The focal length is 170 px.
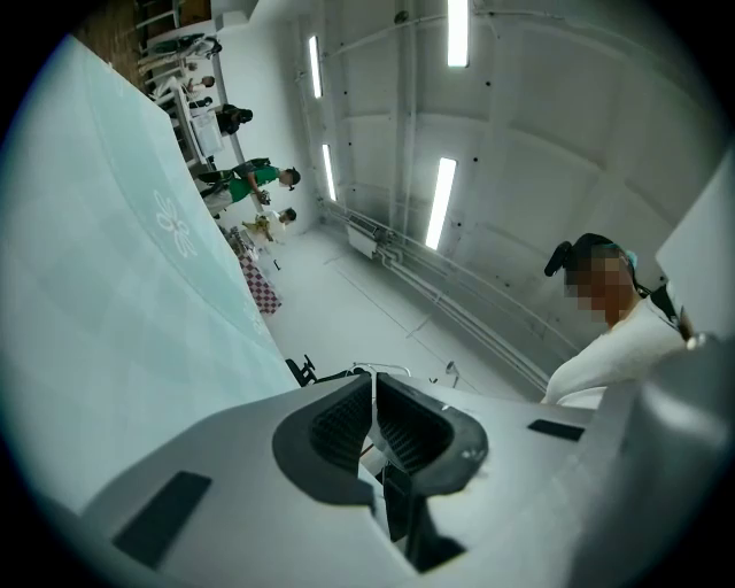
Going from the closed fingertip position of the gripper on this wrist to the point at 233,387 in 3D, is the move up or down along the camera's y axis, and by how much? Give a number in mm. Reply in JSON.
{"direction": "down", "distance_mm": 77}

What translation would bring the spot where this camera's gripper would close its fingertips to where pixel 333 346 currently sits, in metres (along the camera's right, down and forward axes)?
(-0.651, 0.911, 2.696)

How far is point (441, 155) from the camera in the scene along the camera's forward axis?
225.7cm

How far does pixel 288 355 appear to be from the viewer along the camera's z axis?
265.9cm

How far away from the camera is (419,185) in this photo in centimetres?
283.9

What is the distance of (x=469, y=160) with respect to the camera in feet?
6.63

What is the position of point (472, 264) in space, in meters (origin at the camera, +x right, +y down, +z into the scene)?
(1.866, -0.453, 2.944)

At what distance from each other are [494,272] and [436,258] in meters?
1.10

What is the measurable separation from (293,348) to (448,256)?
10.993 ft

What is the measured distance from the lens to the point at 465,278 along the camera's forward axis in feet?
9.86

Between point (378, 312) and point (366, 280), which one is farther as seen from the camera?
point (366, 280)

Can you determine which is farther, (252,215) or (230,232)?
(252,215)

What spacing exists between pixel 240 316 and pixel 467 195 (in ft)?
10.28

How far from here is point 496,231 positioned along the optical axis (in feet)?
7.60

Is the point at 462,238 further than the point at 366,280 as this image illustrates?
No

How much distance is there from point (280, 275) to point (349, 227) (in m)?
2.00

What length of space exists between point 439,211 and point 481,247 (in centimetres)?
118.6

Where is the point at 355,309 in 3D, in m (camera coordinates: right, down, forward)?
(-0.313, 0.391, 3.296)

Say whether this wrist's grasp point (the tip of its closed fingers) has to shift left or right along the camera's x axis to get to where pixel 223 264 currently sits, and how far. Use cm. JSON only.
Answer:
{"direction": "left", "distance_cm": 50.8}

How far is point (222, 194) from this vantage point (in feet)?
5.07

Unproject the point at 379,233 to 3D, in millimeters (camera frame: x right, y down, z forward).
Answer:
(168, -1205, 3664)

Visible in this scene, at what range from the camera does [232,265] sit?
60.8 cm

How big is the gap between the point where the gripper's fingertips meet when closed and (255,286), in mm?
2369

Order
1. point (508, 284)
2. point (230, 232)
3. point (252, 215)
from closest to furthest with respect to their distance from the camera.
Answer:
point (230, 232)
point (508, 284)
point (252, 215)

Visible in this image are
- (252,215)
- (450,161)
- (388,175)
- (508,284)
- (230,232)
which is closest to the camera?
(450,161)

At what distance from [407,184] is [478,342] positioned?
125.28 inches

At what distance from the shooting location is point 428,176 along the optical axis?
2.62 m
